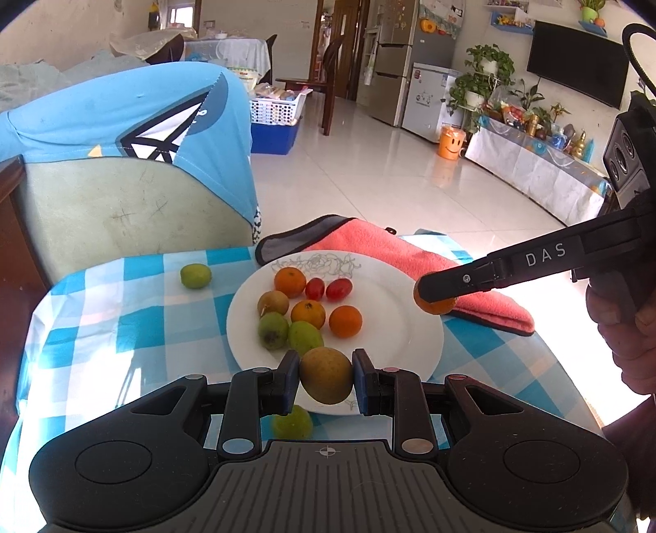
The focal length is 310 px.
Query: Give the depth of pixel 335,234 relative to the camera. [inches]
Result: Pixel 335,234 sits about 15 inches away.
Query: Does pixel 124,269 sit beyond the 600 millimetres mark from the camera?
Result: No.
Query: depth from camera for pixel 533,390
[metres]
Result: Roughly 0.25 metres from the viewpoint.
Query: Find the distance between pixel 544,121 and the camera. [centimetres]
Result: About 163 centimetres from the camera.
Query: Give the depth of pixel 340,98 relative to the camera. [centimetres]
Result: Depth: 395 centimetres.
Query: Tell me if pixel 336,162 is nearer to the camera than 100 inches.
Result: Yes.
